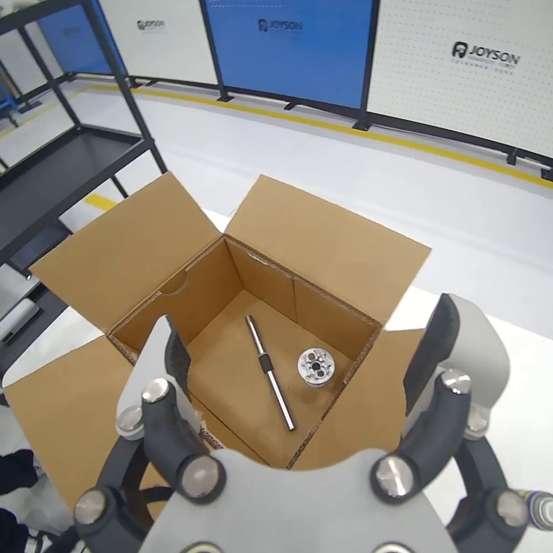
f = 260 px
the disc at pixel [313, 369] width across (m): 0.060
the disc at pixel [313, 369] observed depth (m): 0.411
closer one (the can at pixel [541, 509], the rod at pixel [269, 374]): can
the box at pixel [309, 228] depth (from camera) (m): 0.394
